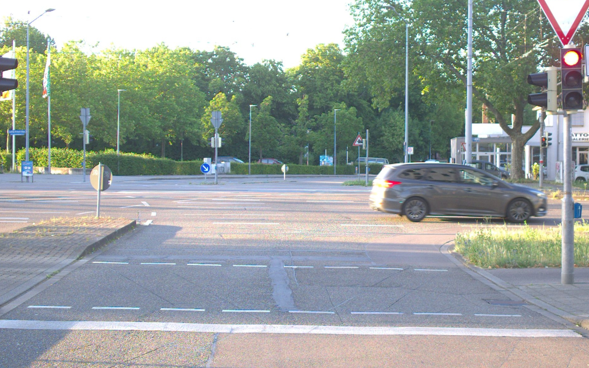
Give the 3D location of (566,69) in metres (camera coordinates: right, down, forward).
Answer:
(16.65, -6.97, 65.19)

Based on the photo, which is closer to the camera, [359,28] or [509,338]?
[509,338]

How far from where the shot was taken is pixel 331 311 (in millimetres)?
11605

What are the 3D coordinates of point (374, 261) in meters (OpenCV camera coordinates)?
(1.28, 1.24, 17.15)

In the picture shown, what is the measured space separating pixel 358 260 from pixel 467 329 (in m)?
6.57

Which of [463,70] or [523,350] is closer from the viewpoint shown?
[523,350]

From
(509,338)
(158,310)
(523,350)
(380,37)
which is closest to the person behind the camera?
(523,350)

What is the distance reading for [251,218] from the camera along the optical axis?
26509mm

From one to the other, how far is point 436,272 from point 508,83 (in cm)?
4807

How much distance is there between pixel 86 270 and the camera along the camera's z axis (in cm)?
1486

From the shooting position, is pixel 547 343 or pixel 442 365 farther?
pixel 547 343

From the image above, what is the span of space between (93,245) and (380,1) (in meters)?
51.1

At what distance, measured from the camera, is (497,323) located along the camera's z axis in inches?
436

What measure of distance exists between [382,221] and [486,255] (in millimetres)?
9672

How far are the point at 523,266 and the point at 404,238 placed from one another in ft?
18.9

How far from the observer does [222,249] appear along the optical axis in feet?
60.8

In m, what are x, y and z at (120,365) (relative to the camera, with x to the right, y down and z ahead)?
(-1.35, 1.40, 8.27)

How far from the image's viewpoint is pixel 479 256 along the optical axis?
56.1ft

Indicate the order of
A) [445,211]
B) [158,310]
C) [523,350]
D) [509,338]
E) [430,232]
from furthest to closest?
[445,211] → [430,232] → [158,310] → [509,338] → [523,350]

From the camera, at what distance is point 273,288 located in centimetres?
1358

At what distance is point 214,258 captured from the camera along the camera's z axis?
1686 cm

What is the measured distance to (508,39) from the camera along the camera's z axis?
68.8 meters

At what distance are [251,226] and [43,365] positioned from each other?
16053mm
